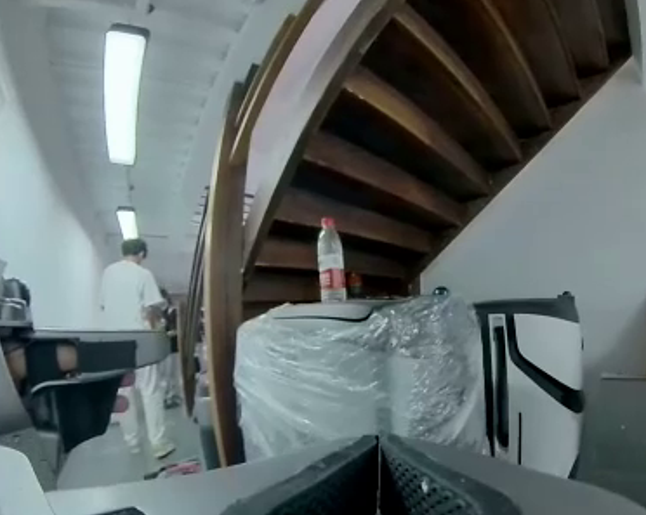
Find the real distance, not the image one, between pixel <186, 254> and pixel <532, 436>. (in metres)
5.000
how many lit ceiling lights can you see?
there are two lit ceiling lights.
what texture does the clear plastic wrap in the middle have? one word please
wrinkled
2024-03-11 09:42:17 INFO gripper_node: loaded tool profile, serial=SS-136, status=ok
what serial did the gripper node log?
it's SS-136
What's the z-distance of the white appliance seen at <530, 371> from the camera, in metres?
0.754
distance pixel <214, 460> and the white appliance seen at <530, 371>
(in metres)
1.664
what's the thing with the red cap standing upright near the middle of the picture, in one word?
bottle
